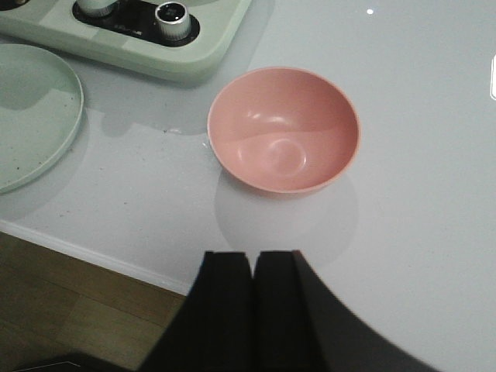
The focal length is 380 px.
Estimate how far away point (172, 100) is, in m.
0.417
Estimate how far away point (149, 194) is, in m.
0.364
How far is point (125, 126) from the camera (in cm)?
39.8
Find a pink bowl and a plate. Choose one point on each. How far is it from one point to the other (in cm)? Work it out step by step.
Pink bowl: pixel (284, 128), depth ≈ 38.9 cm
Plate: pixel (40, 87), depth ≈ 41.3 cm
Difference in the image plane ≈ 26.4 cm
Depth difference = 41.3 - 38.9 = 2.4 cm
Distance = sqrt(difference in the image plane^2 + depth difference^2) = sqrt(26.4^2 + 2.4^2) = 26.5 cm
